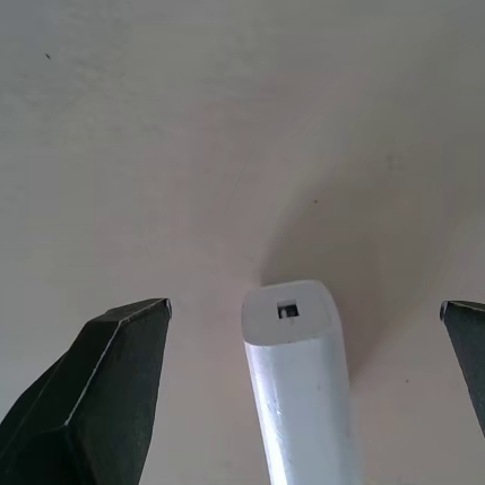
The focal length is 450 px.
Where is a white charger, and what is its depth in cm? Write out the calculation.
Location: (300, 390)
Edges: (255, 403), (348, 386)
Apparent size = √((348 - 255)² + (403 - 386)²) = 95 px
True size ≈ 2.5 cm
Distance from the camera = focal length · true size / apparent size = 450 · 2.5 / 95 = 11.8 cm
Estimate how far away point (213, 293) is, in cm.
14.0
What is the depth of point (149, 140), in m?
0.126
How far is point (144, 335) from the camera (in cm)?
8.7
